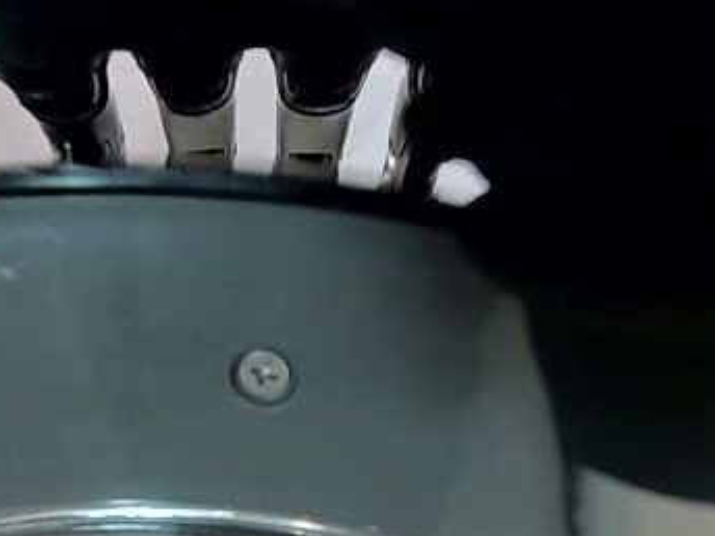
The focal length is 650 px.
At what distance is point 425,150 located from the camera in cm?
7.0

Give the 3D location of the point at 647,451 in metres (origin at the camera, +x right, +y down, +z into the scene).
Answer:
(0.026, 0.017, 0.063)

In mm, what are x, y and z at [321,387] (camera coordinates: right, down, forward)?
(-4, 14, 73)

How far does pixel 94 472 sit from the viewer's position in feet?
0.241

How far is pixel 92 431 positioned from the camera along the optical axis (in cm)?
7.3

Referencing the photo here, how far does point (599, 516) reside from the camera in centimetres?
7.1

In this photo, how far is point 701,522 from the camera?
0.065 meters

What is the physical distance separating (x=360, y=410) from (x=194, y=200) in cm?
3.0

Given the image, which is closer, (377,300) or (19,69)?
(377,300)

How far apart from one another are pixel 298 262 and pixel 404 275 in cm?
1.1

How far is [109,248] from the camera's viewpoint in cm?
6.7

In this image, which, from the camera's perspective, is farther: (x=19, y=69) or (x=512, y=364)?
(x=19, y=69)

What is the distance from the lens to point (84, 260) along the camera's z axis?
0.222 feet

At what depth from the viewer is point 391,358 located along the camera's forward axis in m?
0.071

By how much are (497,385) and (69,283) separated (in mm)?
48

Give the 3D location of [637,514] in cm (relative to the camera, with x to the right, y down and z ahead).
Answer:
(2.8, 2.5, 6.7)

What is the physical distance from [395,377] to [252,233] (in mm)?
23

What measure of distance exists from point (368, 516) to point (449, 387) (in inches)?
0.78

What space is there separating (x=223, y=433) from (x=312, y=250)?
0.084 ft

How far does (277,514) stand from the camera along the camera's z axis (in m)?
0.077
